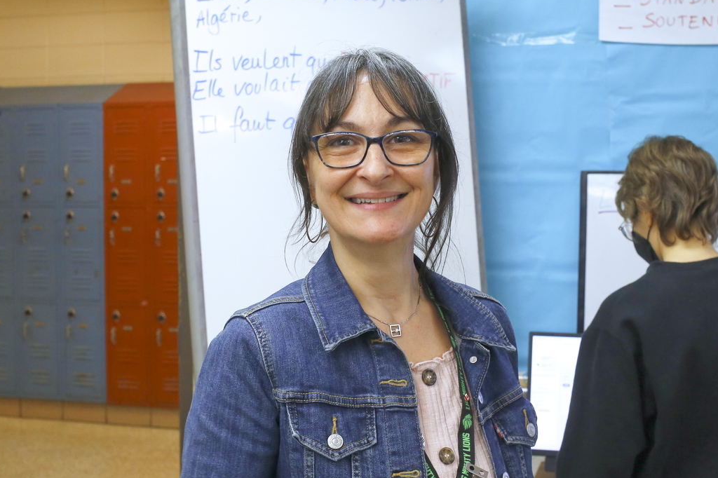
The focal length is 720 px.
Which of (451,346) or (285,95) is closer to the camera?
(451,346)

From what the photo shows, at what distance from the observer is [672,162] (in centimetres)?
134

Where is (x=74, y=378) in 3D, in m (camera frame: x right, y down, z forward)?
(-1.80, 0.88, 4.63)

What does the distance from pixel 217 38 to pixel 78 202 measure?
3287 millimetres

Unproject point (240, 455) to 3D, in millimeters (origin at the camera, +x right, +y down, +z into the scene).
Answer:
(-124, 228, 761)

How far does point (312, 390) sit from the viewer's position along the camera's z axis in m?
0.78

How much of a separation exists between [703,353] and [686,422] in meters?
0.12

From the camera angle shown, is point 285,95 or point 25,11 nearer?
point 285,95

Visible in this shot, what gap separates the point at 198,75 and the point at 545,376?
1.13 meters

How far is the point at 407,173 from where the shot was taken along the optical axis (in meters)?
0.84

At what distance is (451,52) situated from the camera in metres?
1.77

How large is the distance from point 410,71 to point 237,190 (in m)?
0.83

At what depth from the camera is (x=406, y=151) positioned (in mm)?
847

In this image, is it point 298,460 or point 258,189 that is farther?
point 258,189

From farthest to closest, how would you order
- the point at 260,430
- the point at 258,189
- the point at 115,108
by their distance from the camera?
the point at 115,108 > the point at 258,189 > the point at 260,430

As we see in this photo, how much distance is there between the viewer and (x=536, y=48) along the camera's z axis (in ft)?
6.45

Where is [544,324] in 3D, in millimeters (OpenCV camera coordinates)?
(518, 238, 1990)

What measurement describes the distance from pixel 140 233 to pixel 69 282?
1.90 ft

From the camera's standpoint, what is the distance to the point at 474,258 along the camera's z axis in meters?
1.77

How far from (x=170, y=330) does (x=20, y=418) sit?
1.26 meters

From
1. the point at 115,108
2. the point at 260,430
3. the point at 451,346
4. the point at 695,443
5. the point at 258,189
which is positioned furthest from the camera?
the point at 115,108

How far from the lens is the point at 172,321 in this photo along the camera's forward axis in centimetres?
451

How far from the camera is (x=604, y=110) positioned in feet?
6.34
